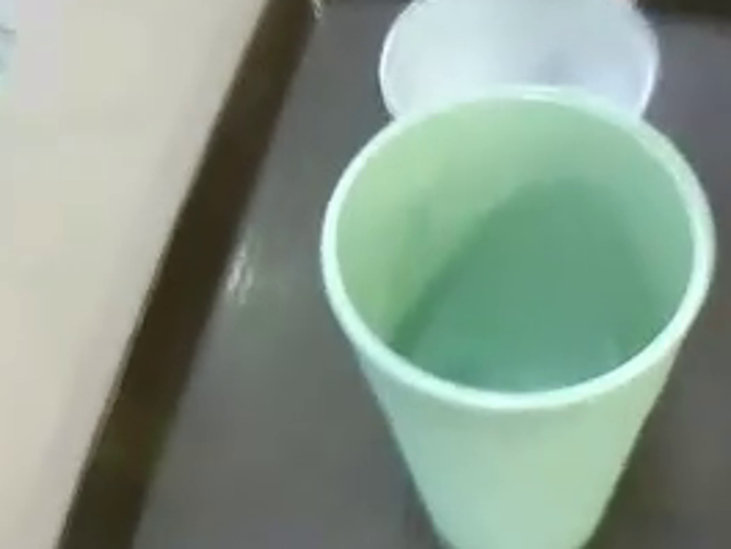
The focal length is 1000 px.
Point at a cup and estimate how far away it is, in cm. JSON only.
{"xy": [517, 249], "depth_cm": 29.2}
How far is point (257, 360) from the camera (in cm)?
40.3
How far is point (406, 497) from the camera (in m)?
0.366
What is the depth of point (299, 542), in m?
0.361
